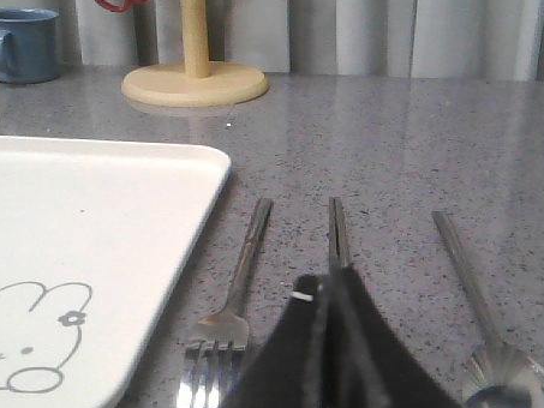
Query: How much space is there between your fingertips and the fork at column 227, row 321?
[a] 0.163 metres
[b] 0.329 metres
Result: a
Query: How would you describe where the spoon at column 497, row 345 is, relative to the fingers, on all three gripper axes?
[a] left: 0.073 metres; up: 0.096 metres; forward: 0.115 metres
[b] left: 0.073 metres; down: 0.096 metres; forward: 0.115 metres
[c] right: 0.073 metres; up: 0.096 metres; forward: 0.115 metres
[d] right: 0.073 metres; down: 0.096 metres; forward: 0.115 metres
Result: d
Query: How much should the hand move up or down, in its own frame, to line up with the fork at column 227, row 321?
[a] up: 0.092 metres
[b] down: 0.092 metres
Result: b
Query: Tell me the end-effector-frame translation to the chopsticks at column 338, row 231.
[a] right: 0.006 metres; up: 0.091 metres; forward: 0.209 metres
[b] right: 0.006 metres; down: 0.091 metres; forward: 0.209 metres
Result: b
